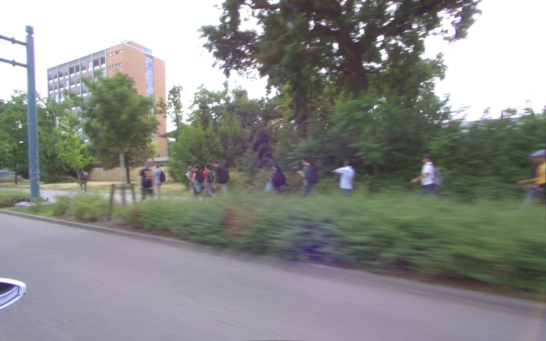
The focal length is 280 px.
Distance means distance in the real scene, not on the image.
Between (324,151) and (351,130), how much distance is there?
4.73ft

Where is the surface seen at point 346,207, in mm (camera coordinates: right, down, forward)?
(1336, 559, 5087)

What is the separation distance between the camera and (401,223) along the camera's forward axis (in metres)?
3.96

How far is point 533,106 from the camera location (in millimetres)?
8394

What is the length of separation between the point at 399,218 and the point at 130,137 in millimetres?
8035

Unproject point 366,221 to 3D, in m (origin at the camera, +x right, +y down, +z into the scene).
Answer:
(1.47, 0.70, 4.42)

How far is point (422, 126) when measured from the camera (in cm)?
1104

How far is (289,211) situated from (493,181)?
7.14 m

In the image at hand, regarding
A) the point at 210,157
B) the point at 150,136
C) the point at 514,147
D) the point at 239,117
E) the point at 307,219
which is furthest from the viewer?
the point at 150,136

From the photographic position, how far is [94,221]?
885 cm

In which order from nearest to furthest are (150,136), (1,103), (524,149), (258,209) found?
(258,209), (524,149), (150,136), (1,103)

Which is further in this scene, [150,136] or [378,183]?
[150,136]

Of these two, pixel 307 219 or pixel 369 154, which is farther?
pixel 369 154

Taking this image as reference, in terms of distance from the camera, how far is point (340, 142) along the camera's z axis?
1081 cm

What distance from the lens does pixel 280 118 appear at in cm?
2534

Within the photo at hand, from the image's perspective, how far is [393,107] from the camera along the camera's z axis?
9.22 metres

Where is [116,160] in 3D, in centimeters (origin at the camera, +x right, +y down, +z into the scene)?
(-1559, -150, 2771)

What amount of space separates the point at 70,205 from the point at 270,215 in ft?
28.2

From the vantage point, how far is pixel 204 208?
6.02m

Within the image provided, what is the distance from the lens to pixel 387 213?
4246mm

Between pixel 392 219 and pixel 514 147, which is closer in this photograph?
pixel 392 219

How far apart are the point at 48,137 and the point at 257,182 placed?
1305 inches

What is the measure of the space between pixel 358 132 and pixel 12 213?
46.4 feet
